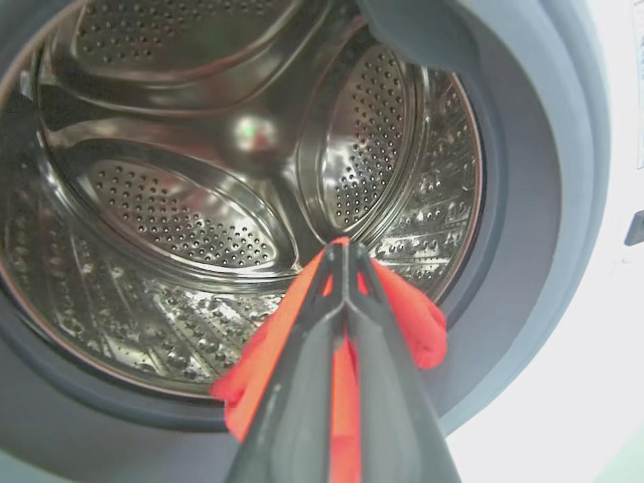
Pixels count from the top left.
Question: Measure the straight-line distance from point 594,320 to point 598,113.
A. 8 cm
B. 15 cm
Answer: B.

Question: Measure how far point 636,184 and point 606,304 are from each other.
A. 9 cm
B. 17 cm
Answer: A.

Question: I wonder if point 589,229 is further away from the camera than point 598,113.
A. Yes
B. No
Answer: A.

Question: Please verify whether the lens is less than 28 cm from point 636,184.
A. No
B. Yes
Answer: B.

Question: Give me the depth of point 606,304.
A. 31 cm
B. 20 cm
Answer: B.

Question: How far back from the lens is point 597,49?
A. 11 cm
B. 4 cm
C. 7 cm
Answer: A.

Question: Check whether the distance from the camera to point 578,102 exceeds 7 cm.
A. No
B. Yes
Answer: B.

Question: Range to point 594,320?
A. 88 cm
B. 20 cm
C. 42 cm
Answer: B.

